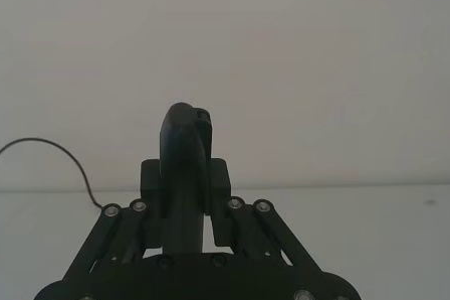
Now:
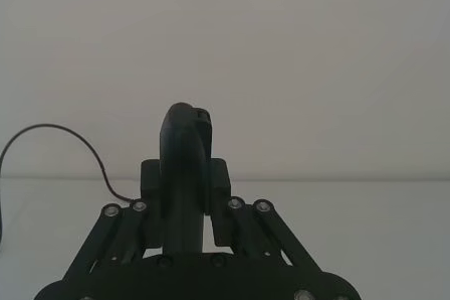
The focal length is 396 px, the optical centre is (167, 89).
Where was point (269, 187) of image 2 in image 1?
[242, 196]
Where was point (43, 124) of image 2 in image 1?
[29, 138]
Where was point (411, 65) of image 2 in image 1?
[364, 78]
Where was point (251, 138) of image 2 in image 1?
[224, 149]
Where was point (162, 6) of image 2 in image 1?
[136, 26]
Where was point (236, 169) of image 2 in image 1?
hidden
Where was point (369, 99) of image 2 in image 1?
[329, 109]
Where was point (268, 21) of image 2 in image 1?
[233, 38]
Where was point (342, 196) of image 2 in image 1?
[307, 203]
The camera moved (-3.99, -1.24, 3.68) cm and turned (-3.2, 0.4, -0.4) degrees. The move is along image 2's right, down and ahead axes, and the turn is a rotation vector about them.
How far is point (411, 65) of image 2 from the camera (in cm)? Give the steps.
Match in image 1: (364, 78)
Lens distortion: small
Corrected for the turn = (364, 78) rotated by (3.2, -0.4, 0.4) degrees = (361, 57)
Parallax in x = 361 - 411 = -50 px
Pixels from centre = 361 - 167 = 194 px
Depth = (focal length × move right - pixels from centre × move ahead) / parallax = (396 × (-3.99) - 194 × 3.68) / (-50) = (-1580.04 - 713.92) / (-50) = -2293.96 / (-50) = 45.9 cm
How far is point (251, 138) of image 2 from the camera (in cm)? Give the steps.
Match in image 1: (224, 149)
Lens distortion: small
Corrected for the turn = (224, 149) rotated by (3.2, -0.4, 0.4) degrees = (220, 127)
Parallax in x = 220 - 251 = -31 px
Pixels from centre = 220 - 167 = 53 px
Depth = (focal length × move right - pixels from centre × move ahead) / parallax = (396 × (-3.99) - 53 × 3.68) / (-31) = (-1580.04 - 195.04) / (-31) = -1775.08 / (-31) = 57.3 cm
